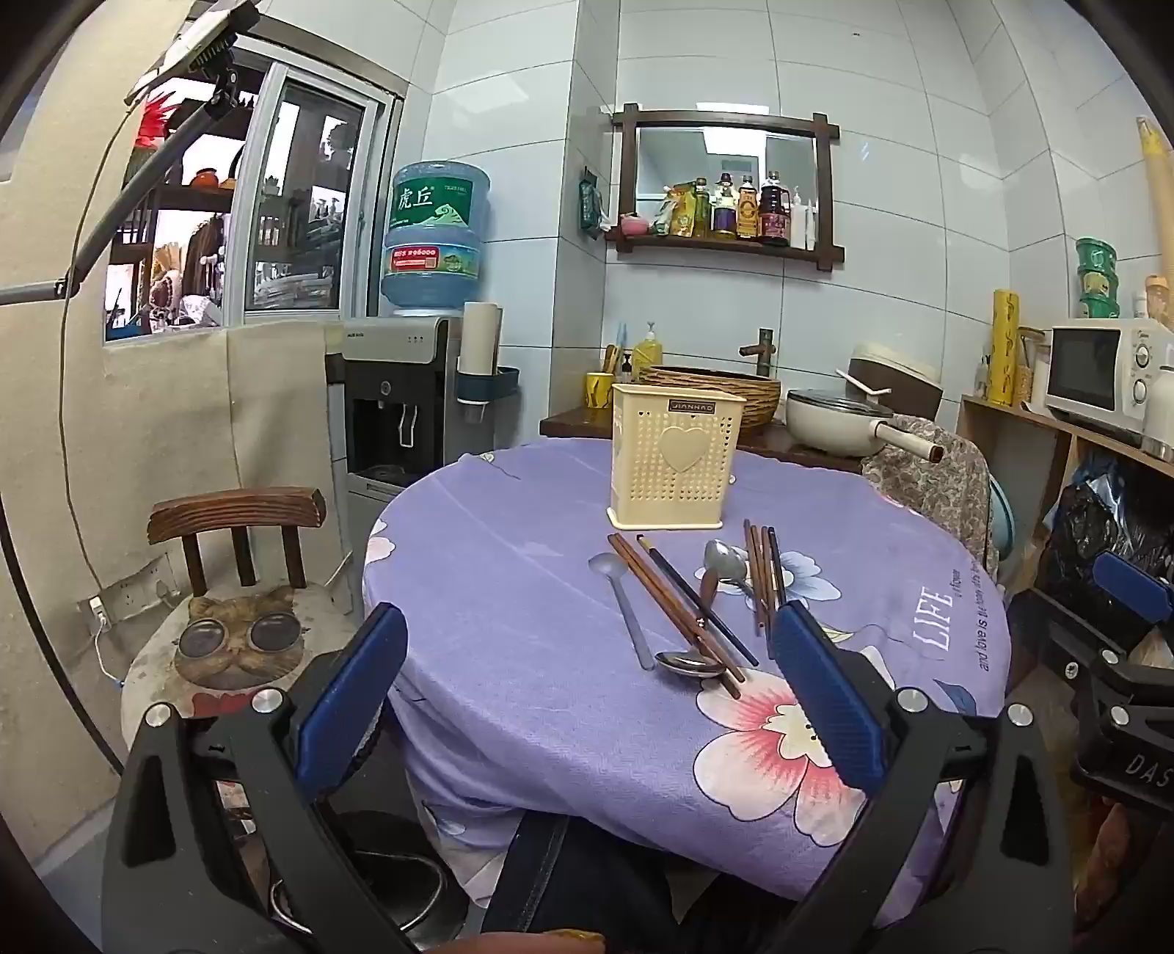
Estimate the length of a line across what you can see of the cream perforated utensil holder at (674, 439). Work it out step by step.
Physical span ~ 13.7 cm
Opposite edges: (612, 456), (732, 462)
Span in the image = sqrt((732 - 612)**2 + (462 - 456)**2) = 120 px
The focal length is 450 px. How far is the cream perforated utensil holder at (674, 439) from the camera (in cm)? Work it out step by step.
Depth = focal length * physical span / span in the image = 450 * 13.7 / 120 = 51.4 cm
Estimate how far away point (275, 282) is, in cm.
87.6
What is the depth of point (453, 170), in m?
0.88
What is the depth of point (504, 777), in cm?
22.4
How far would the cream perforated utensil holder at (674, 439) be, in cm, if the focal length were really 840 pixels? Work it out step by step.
Depth = focal length * physical span / span in the image = 840 * 13.7 / 120 = 95.9 cm
